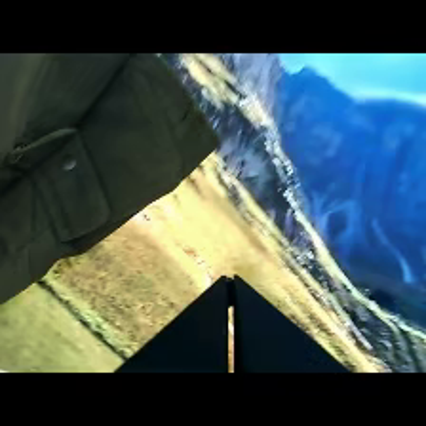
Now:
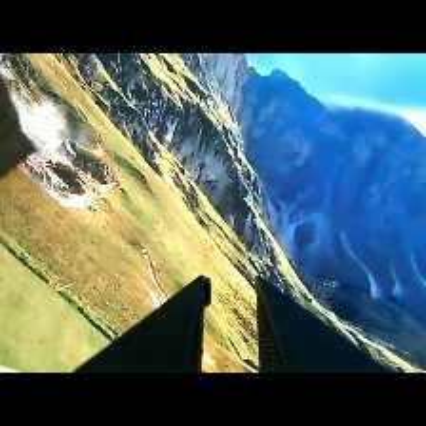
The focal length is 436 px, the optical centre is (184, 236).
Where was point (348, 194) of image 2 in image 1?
[379, 184]
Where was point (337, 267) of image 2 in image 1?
[369, 254]
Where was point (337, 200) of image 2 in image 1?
[368, 190]
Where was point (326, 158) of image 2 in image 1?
[355, 150]
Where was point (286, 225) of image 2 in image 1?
[318, 215]
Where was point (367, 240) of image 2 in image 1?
[399, 227]
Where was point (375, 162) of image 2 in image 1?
[405, 152]
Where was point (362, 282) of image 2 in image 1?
[394, 268]
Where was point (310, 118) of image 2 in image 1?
[340, 112]
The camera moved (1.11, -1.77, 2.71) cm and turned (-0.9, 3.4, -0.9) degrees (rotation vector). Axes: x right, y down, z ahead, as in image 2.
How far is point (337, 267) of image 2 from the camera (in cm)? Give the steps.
Same point in image 1: (369, 254)
Lens distortion: small
With the camera's turn undone = (369, 254) rotated by (0.9, -3.4, 0.9) degrees = (339, 249)
Parallax in y = 249 - 267 = -18 px
Pixels from centre = 249 - 236 = 13 px
Depth = (focal length × move down - pixels from centre × move ahead) / parallax = (436 × (-1.77) - 13 × 2.71) / (-18) = (-771.72 - 35.23) / (-18) = -806.95 / (-18) = 44.8 cm
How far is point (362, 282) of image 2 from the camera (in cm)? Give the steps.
Same point in image 1: (394, 268)
Lens distortion: small
With the camera's turn undone = (394, 268) rotated by (0.9, -3.4, 0.9) degrees = (362, 263)
Parallax in y = 263 - 282 = -19 px
Pixels from centre = 263 - 236 = 27 px
Depth = (focal length × move down - pixels from centre × move ahead) / parallax = (436 × (-1.77) - 27 × 2.71) / (-19) = (-771.72 - 73.17) / (-19) = -844.89 / (-19) = 44.5 cm
